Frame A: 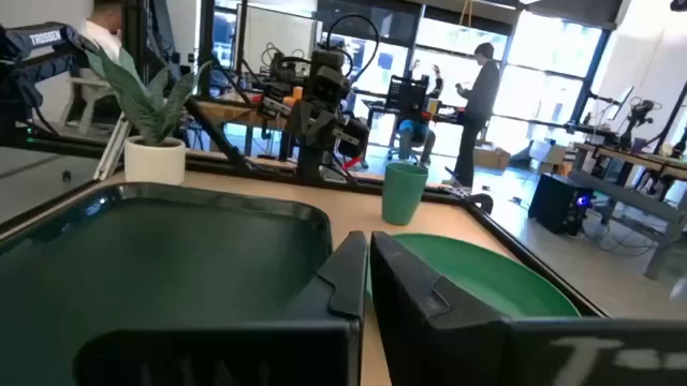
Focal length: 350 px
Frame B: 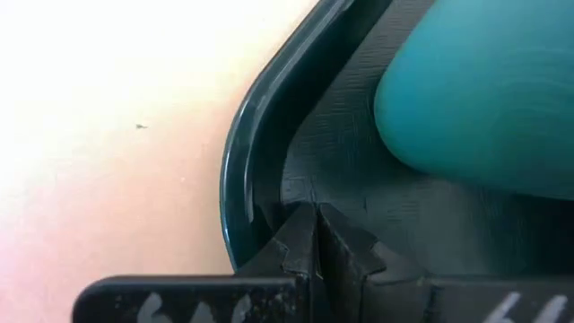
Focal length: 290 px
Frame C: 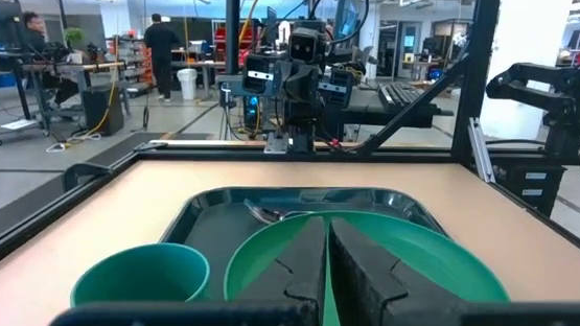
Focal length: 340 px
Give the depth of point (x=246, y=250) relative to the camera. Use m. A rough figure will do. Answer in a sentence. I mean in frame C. The camera is 0.4m from point (x=246, y=250).
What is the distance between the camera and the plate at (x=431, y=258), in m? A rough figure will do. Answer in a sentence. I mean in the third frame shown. Its depth is about 0.4m.
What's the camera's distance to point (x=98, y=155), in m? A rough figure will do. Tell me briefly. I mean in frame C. 3.2m.
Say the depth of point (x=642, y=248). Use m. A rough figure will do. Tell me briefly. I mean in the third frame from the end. Roughly 3.2m.
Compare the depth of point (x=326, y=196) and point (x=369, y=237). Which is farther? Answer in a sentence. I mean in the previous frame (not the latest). Point (x=326, y=196) is the more distant one.
